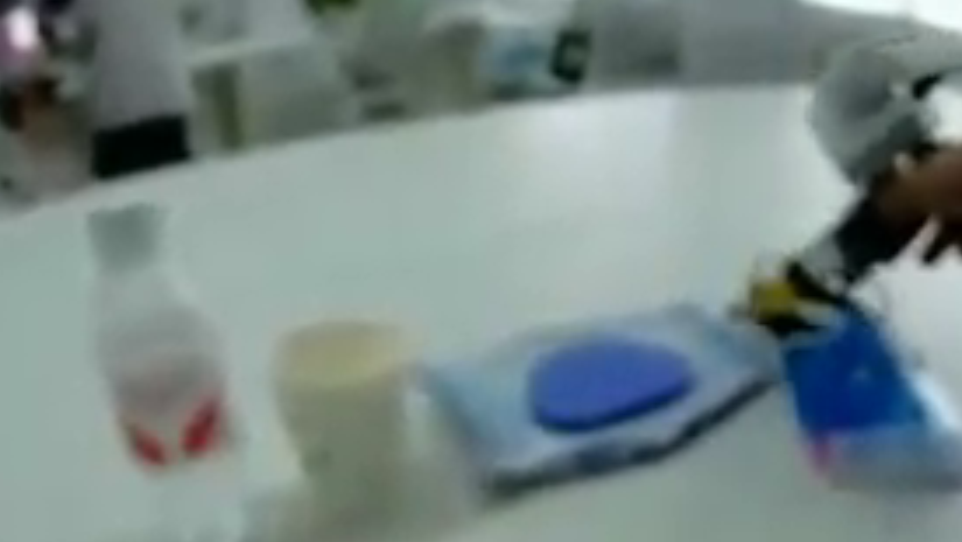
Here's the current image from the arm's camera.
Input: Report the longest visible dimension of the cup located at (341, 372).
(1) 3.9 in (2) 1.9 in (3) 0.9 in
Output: 1
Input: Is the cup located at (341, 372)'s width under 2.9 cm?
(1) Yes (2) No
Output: 2
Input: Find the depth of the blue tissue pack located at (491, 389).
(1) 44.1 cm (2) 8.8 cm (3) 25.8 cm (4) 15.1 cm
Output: 1
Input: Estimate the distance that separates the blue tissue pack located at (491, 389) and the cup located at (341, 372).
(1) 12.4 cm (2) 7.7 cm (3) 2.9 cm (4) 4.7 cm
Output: 1
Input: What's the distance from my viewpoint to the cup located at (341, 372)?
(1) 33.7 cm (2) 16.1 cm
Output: 1
